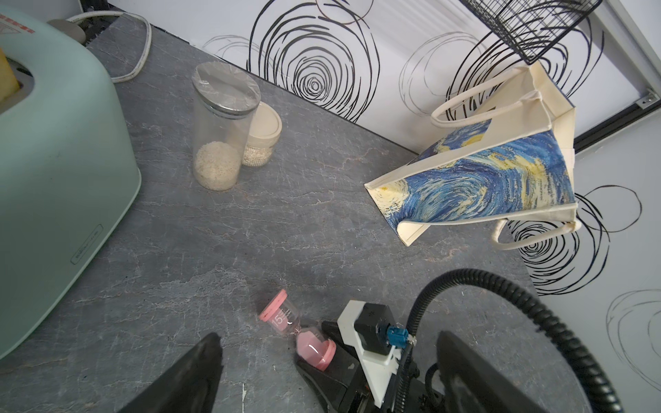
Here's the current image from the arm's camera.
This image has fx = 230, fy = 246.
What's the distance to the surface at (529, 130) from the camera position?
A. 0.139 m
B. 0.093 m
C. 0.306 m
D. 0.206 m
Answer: C.
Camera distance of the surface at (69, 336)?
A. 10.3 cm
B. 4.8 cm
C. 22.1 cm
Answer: C.
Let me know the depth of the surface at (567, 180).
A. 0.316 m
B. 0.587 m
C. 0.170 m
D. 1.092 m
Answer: A.
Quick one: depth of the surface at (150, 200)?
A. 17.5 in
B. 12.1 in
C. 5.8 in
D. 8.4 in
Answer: B.
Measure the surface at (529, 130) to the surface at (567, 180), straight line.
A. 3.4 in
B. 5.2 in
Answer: A.
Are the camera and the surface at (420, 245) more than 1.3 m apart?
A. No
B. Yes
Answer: A.
